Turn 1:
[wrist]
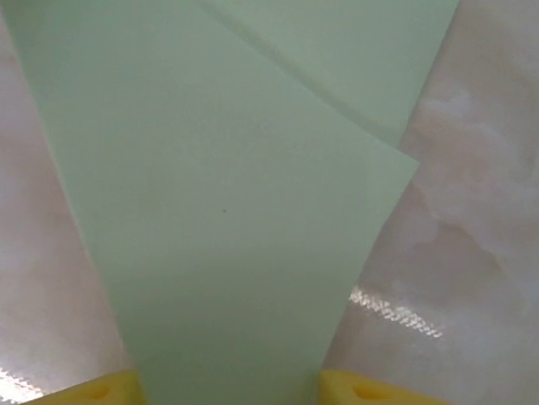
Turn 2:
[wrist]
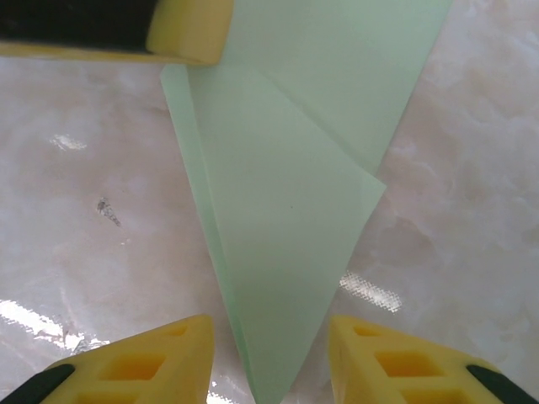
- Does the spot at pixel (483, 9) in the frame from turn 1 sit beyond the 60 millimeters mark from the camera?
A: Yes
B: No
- A
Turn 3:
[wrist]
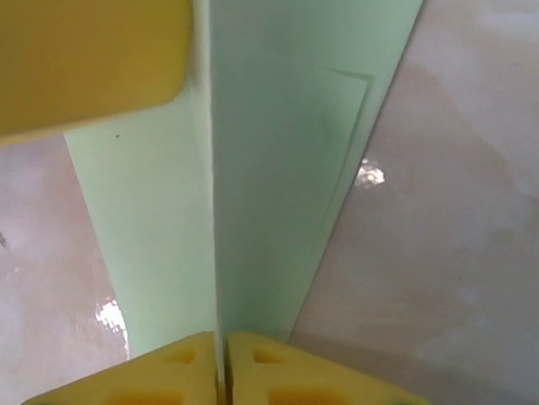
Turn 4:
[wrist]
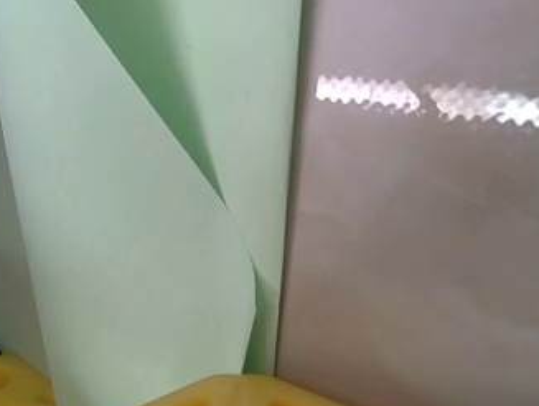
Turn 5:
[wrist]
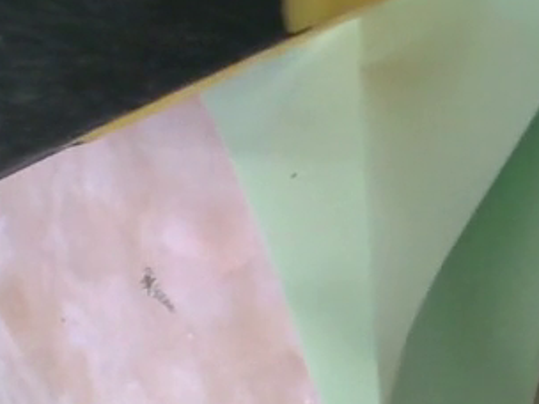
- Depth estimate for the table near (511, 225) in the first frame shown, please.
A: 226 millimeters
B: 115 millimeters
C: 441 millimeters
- B
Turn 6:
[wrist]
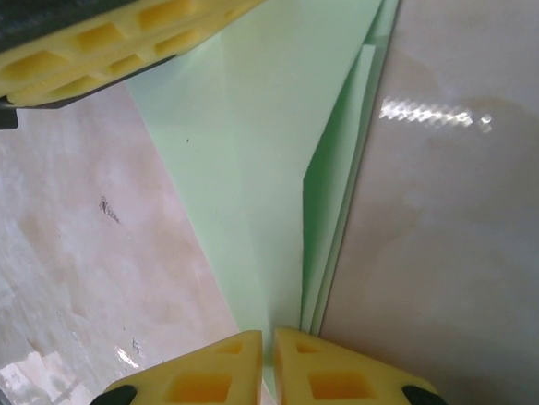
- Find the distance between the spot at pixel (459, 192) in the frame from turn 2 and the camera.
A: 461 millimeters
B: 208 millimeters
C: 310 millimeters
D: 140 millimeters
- D
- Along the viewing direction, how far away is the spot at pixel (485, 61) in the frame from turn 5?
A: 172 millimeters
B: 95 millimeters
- B
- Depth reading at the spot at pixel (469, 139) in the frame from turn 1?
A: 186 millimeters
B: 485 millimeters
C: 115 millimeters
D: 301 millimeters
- C
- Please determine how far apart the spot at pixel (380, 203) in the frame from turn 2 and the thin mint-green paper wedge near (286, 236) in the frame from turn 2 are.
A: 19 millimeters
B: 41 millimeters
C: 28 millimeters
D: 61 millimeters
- B
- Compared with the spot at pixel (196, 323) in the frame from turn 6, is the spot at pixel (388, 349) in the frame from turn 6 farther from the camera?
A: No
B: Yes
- A
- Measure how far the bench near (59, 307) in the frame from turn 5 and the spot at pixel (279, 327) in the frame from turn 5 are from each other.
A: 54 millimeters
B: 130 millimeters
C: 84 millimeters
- C
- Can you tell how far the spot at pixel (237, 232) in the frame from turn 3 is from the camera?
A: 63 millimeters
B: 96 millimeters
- B
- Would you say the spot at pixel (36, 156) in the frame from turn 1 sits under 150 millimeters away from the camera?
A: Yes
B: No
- A
